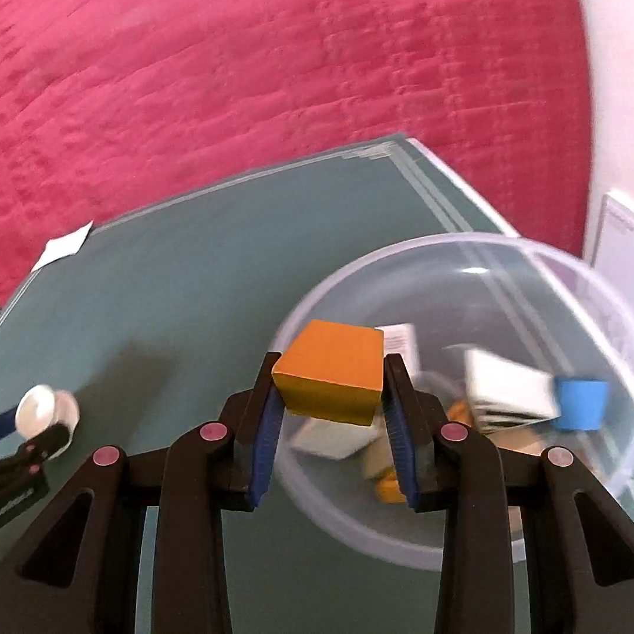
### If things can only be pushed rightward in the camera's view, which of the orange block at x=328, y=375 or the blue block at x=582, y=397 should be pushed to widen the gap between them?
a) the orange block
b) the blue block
b) the blue block

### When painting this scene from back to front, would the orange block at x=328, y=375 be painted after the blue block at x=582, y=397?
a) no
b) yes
b) yes

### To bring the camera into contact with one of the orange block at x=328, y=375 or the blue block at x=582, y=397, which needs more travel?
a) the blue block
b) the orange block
a) the blue block

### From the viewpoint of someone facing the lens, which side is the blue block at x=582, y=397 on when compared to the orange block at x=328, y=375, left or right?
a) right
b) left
b) left

